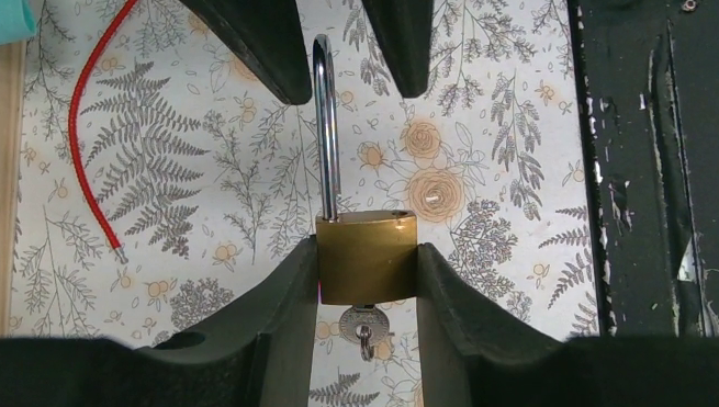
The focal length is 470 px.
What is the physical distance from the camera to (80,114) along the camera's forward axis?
37.8cm

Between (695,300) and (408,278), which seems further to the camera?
(695,300)

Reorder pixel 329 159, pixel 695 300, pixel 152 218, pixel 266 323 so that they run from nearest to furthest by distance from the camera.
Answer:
1. pixel 266 323
2. pixel 329 159
3. pixel 695 300
4. pixel 152 218

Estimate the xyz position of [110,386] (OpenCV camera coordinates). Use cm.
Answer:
(-2.0, 1.5, 3.8)

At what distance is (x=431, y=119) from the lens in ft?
1.13

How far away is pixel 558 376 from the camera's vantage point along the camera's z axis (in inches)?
1.65

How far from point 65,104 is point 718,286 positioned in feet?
1.65

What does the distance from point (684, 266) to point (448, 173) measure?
175mm

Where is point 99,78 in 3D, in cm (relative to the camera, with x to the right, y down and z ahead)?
(-20.6, -10.0, 37.7)

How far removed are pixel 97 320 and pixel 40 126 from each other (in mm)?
161

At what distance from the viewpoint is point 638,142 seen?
1.070 ft

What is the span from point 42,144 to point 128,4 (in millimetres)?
131

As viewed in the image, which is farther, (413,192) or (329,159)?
(413,192)

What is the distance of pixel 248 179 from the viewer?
359 mm

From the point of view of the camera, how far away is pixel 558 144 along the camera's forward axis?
0.33 metres

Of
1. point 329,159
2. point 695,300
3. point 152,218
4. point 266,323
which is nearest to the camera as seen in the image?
point 266,323

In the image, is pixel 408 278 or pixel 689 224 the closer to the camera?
pixel 408 278

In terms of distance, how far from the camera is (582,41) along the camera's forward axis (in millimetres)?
333

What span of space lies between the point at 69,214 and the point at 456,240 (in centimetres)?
29.9

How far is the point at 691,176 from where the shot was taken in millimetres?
318

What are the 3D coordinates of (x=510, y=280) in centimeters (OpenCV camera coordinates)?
(10.8, 5.5, 33.4)

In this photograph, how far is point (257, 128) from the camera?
36.0 centimetres

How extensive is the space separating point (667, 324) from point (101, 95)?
0.45 m
